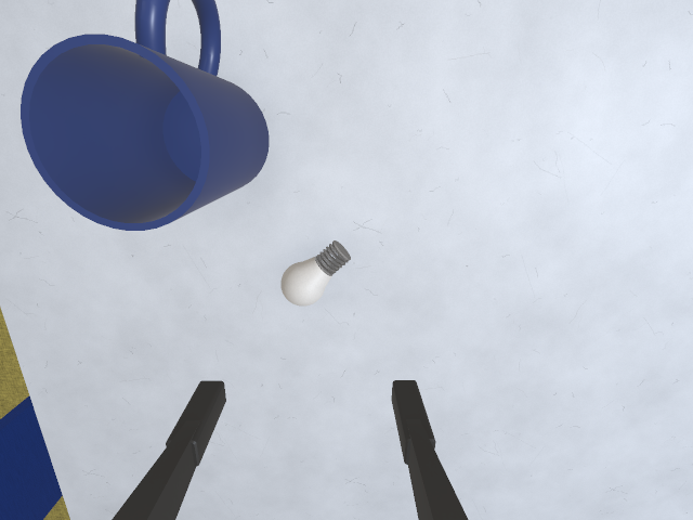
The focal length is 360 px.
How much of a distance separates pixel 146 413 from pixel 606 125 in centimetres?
39.1

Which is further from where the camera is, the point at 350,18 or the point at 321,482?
the point at 321,482

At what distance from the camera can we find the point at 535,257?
0.246 metres

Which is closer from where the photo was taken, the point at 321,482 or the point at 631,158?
the point at 631,158

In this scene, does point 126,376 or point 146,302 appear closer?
point 146,302

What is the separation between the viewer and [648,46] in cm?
20.3

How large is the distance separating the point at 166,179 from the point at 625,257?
299 millimetres

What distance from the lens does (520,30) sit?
0.202 metres

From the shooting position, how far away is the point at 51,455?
313mm

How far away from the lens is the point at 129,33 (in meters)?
0.204

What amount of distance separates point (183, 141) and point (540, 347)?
28.7 cm

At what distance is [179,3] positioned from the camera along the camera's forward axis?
0.199 metres

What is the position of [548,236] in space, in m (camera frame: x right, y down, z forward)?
(0.136, -0.016, 0.241)

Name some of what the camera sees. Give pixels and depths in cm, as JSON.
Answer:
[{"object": "bulb", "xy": [313, 275], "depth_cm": 22.6}, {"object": "mug", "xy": [140, 124], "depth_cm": 19.3}]

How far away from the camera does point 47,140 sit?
135 millimetres

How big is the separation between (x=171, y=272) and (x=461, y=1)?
0.809ft

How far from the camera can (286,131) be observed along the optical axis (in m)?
0.221

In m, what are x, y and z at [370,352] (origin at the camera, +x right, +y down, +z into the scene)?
(0.019, 0.071, 0.274)
